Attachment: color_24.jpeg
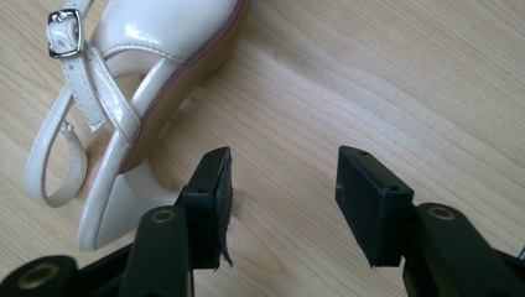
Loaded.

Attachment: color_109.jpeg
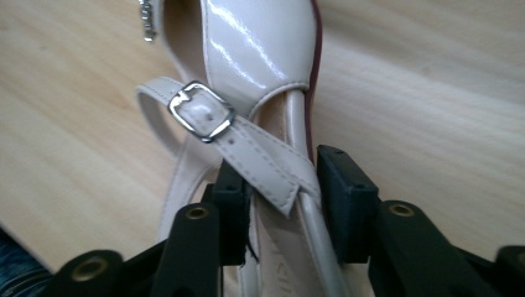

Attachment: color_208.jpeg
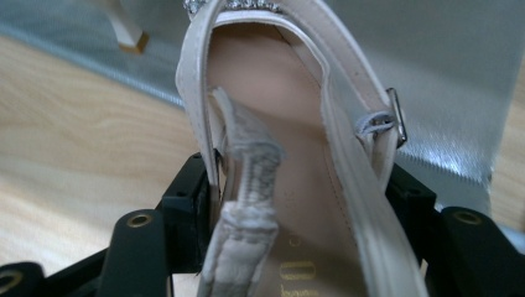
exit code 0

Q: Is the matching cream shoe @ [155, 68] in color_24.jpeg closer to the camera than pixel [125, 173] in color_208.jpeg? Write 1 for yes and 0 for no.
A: 1
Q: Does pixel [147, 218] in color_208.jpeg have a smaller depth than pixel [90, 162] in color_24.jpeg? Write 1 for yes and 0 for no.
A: 1
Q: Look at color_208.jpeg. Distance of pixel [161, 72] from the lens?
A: Roughly 18.0 cm
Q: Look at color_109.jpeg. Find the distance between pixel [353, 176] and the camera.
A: Roughly 7.6 cm
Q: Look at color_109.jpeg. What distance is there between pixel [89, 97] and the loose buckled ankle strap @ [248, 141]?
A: Roughly 18.2 cm
